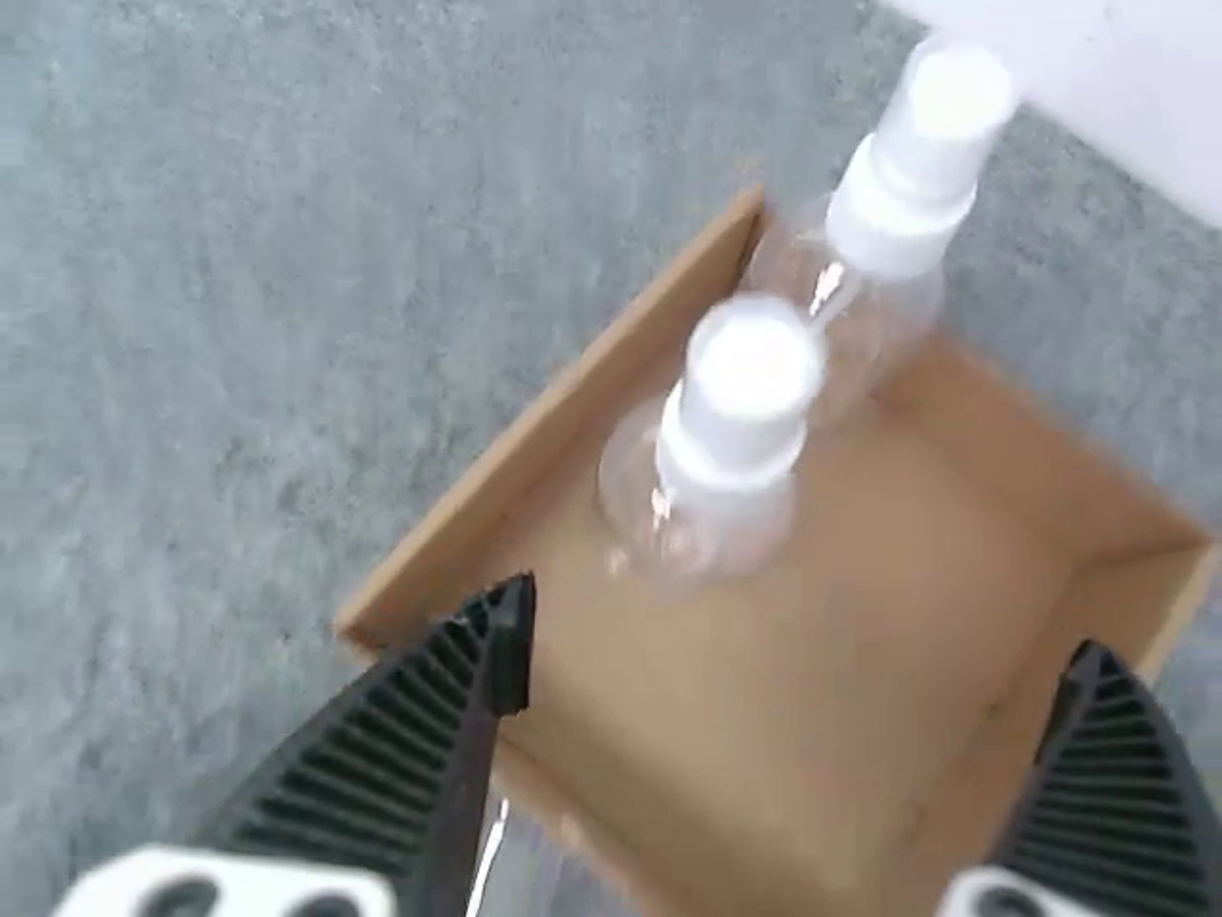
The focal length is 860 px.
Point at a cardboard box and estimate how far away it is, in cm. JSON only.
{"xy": [804, 736], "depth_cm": 24.9}
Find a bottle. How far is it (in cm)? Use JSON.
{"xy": [694, 476], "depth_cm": 17.1}
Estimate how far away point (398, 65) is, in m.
0.31
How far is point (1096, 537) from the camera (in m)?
0.26
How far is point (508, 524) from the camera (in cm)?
25.5
